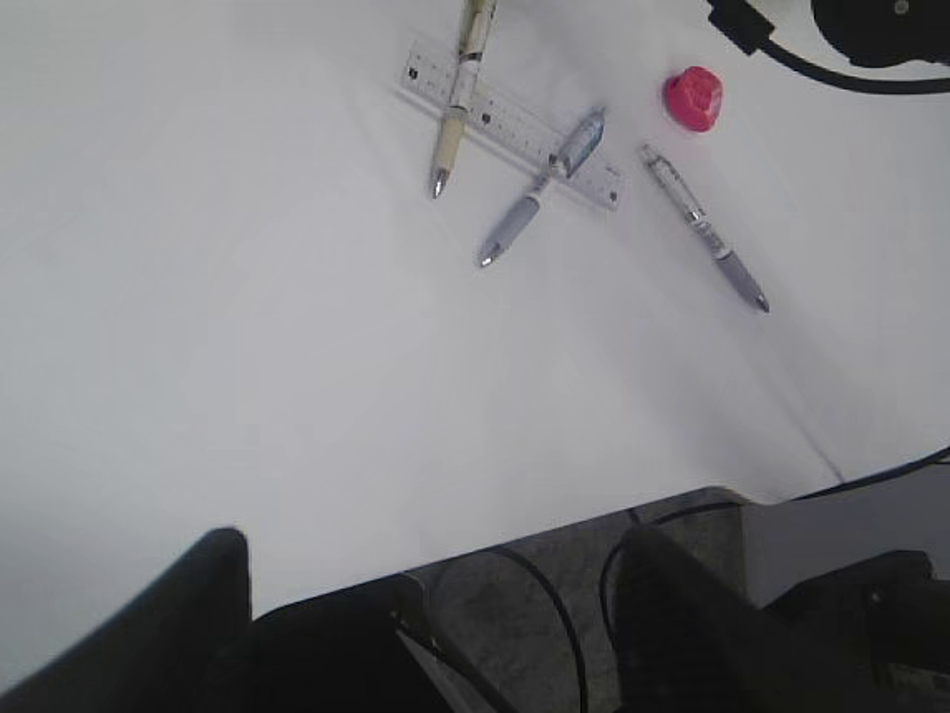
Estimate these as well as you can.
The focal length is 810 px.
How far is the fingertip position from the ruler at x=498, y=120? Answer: About 42.1 centimeters
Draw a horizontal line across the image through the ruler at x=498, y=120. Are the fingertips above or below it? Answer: Below
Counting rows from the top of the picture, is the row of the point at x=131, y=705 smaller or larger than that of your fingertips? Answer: Larger
